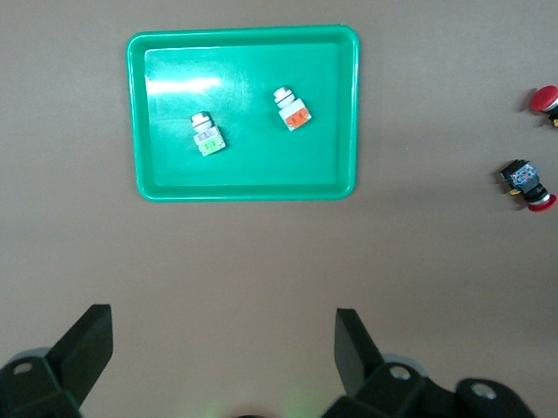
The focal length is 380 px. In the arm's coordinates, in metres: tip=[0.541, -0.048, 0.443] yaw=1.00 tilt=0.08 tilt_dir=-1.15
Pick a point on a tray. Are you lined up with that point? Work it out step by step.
Tray: at (245, 168)
Where the gripper would land: (254, 181)
Offset right in the image ≈ -0.014 m
Offset up in the image ≈ 0.020 m
Image right, in the arm's axes = (cos(yaw), sin(yaw)) = (cos(1.00), sin(1.00)) = (0.540, 0.841)
Image up, in the arm's axes = (-sin(yaw), cos(yaw)) = (-0.841, 0.540)
Move = offset right × image right + offset up × image up = -0.014 × (0.540, 0.841) + 0.020 × (-0.841, 0.540) = (-0.024, -0.001) m
Target = tip + move = (0.541, -0.048) + (-0.024, -0.001) = (0.517, -0.049) m
Length of the move = √((-0.024)² + (-0.001)²) = 0.024 m
Lined up (within 0.02 m)? 0.024 ≥ 0.02, so no
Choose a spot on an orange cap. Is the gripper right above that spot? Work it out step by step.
Orange cap: at (293, 111)
Where the gripper would land: (254, 181)
Offset right in the image ≈ 0.059 m
Offset up in the image ≈ 0.108 m
Image right, in the arm's axes = (cos(yaw), sin(yaw)) = (cos(1.00), sin(1.00)) = (0.540, 0.841)
Image up, in the arm's axes = (-sin(yaw), cos(yaw)) = (-0.841, 0.540)
Move = offset right × image right + offset up × image up = 0.059 × (0.540, 0.841) + 0.108 × (-0.841, 0.540) = (-0.059, 0.108) m
Target = tip + move = (0.541, -0.048) + (-0.059, 0.108) = (0.482, 0.060) m
Length of the move = √((-0.059)² + 0.108²) = 0.123 m
Lined up (within 0.02 m)? 0.123 ≥ 0.02, so no
